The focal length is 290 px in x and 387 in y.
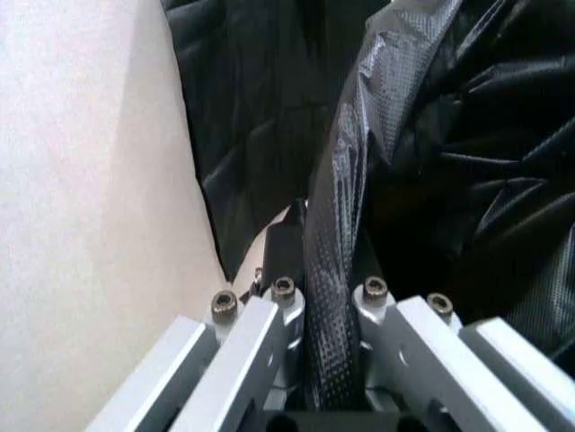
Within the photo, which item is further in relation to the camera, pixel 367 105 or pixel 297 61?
pixel 297 61

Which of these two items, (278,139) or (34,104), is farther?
(278,139)

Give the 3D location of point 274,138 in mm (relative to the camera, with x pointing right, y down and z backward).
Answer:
(-16, -85, -410)

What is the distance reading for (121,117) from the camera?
31.7 cm

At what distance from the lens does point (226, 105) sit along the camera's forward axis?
0.33 m

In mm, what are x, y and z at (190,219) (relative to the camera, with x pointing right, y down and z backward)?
(-133, 0, -400)

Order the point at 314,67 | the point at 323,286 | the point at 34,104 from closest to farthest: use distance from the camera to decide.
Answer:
1. the point at 323,286
2. the point at 34,104
3. the point at 314,67

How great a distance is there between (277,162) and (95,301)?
277 millimetres

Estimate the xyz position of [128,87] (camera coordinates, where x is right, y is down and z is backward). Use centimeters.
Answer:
(-17.2, -10.7, -31.1)

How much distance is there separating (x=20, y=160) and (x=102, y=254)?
110 mm

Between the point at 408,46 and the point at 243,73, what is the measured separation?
26.4 cm

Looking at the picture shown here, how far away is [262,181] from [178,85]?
14.3 centimetres

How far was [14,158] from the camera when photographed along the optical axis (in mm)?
283

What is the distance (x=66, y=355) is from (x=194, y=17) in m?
0.35

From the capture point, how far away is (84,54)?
0.28 metres

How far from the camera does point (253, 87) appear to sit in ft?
1.19

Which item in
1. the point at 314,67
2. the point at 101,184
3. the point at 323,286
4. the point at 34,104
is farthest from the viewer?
the point at 314,67

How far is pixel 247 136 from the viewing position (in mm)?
375

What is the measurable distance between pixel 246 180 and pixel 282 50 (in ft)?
0.44

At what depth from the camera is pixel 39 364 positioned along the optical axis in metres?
0.36

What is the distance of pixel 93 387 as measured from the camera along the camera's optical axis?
0.40 meters

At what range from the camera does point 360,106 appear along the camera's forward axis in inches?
4.14

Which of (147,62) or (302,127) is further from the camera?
(302,127)
